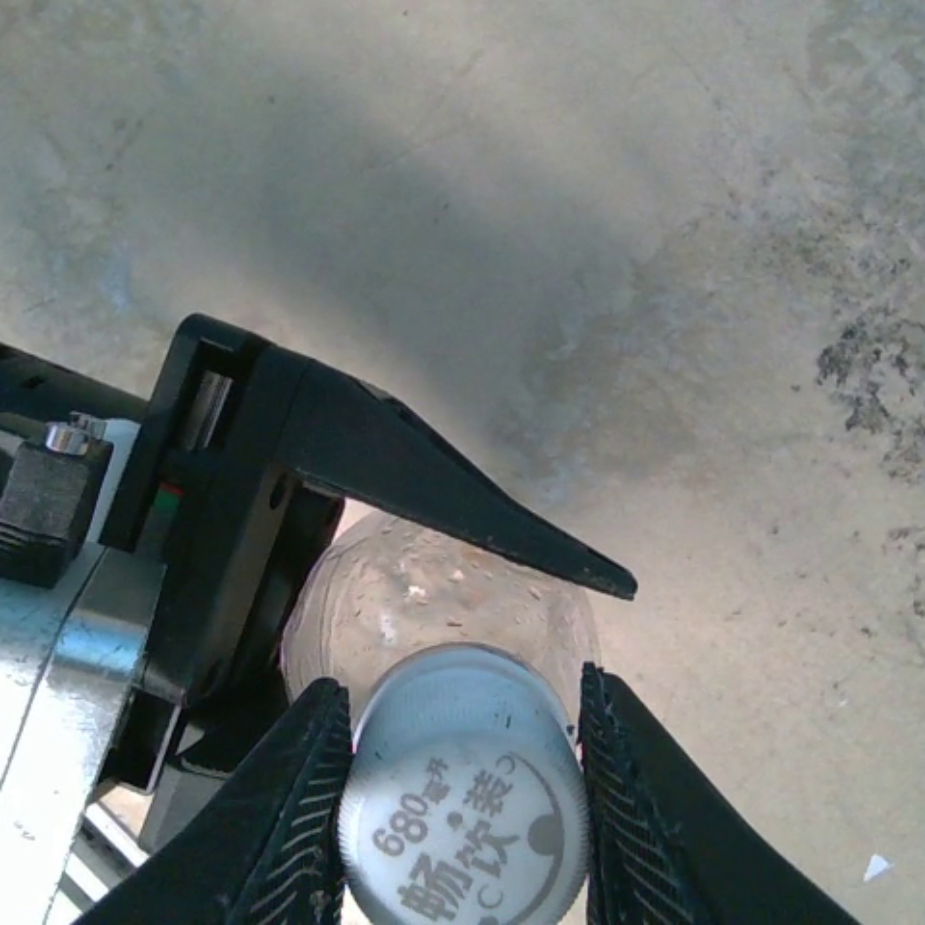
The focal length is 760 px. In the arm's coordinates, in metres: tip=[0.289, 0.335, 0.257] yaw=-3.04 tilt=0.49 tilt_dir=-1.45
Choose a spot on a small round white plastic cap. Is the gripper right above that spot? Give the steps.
Small round white plastic cap: pixel (463, 819)
Spot straight below the gripper: (466, 715)
Gap right in the picture ≈ 0.000 m
Gap up in the picture ≈ -0.007 m
Picture right, in the arm's axes = (cos(yaw), sin(yaw)) = (cos(-3.04), sin(-3.04)) = (-0.995, -0.101)
Picture up, in the arm's axes = (-sin(yaw), cos(yaw)) = (0.101, -0.995)
Move = gap right * picture right + gap up * picture up = 0.000 * (-0.995, -0.101) + (-0.007) * (0.101, -0.995) = (-0.001, 0.007) m
Target = tip + move = (0.289, 0.335) + (-0.001, 0.007) = (0.288, 0.342) m
Length of the move = sqrt((-0.001)^2 + 0.007^2) = 0.007 m
Lined up (within 0.02 m)? 0.007 < 0.02, so yes
